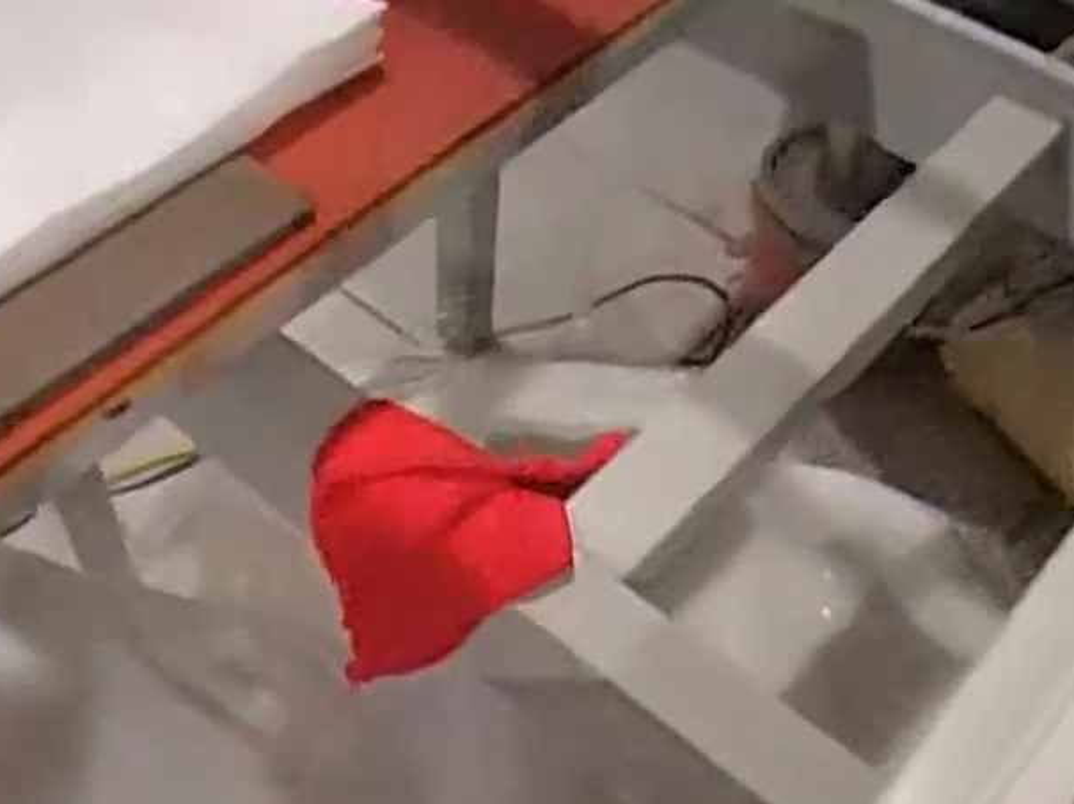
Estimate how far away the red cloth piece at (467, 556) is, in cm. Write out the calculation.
Opposite edges: (318, 446), (623, 446)
Actual size ≈ 12.8 cm
Size in the image = 623 - 318 = 305 px
Focal length ≈ 1320 px
Distance = focal length · actual size / size in the image = 1320 · 12.8 / 305 = 55.4 cm
